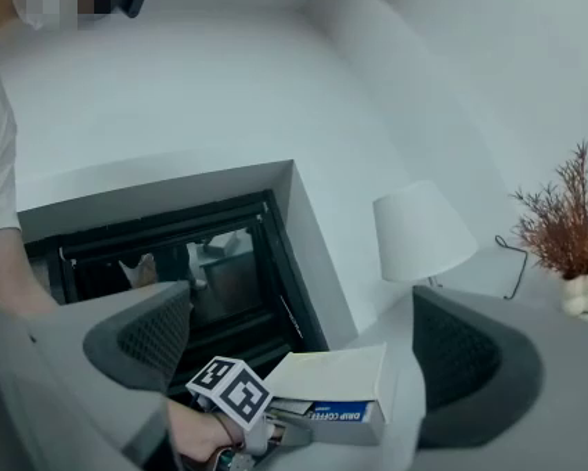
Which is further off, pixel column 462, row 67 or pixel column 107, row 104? pixel column 462, row 67
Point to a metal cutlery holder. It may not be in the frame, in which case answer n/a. n/a
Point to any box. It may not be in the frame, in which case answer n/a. column 336, row 377
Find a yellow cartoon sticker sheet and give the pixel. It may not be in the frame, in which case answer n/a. n/a
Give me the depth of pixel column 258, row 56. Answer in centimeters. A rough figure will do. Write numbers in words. seventy-one centimetres
